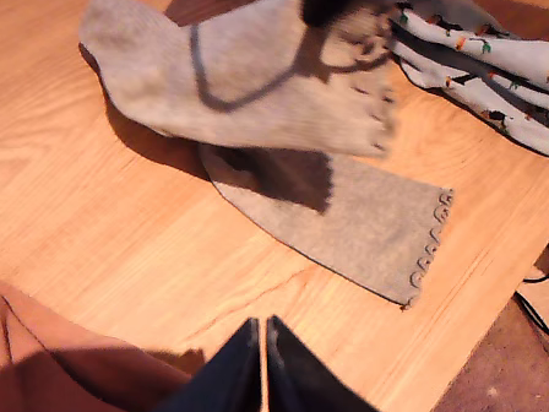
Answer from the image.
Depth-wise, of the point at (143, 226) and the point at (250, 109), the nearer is the point at (250, 109).
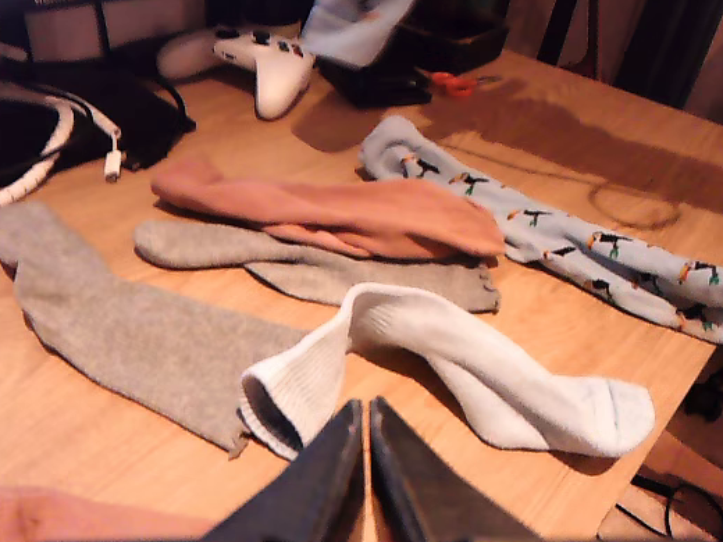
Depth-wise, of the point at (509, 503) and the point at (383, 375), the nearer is the point at (509, 503).
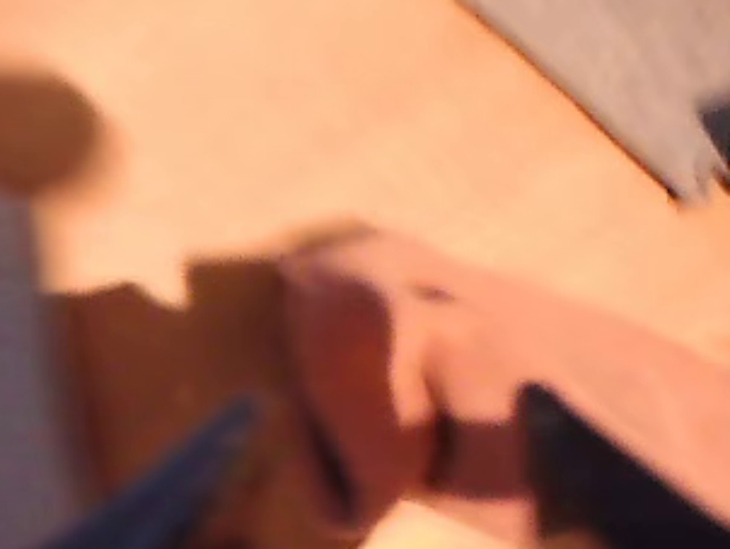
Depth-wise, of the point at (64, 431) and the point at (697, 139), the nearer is the point at (64, 431).
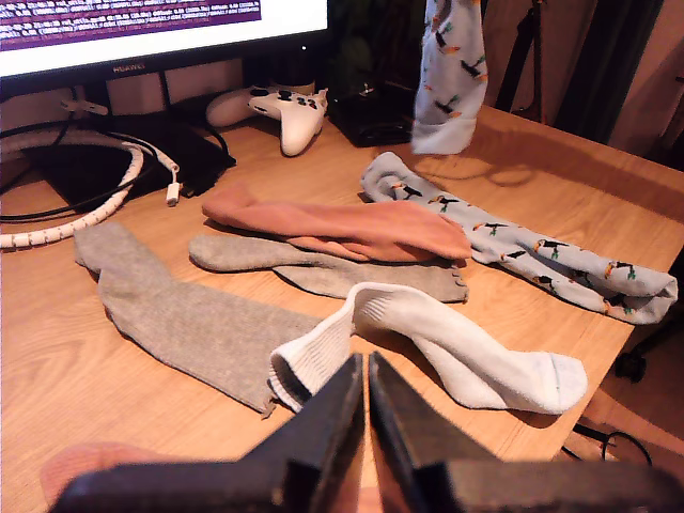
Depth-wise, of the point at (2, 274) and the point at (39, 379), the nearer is the point at (39, 379).
